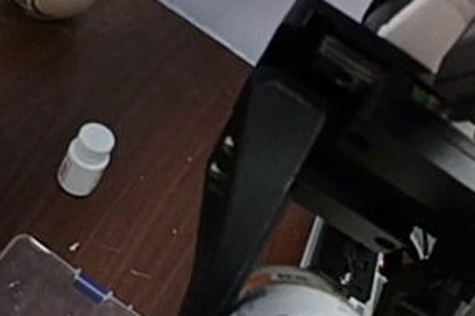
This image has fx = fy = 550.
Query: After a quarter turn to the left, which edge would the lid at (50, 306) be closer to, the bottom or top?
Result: Bottom
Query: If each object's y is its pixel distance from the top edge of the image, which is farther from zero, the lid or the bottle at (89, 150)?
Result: The lid
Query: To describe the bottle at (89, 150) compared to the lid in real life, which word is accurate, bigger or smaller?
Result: Smaller
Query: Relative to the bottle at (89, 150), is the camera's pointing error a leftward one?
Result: No
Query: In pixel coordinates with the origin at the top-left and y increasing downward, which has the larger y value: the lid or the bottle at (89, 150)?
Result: The lid
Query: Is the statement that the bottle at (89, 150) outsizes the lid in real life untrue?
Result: Yes
